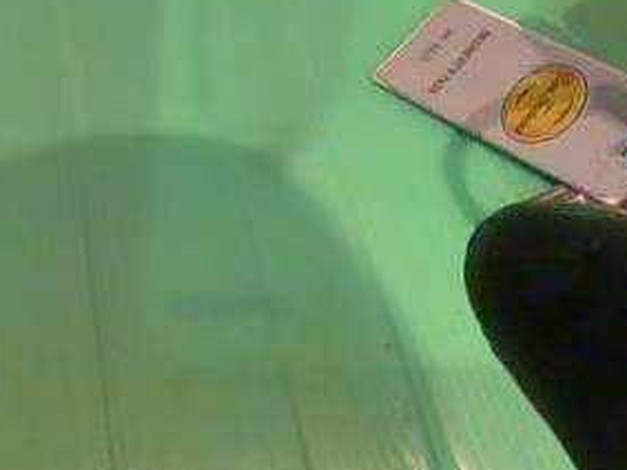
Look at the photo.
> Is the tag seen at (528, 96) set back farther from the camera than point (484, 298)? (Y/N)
Y
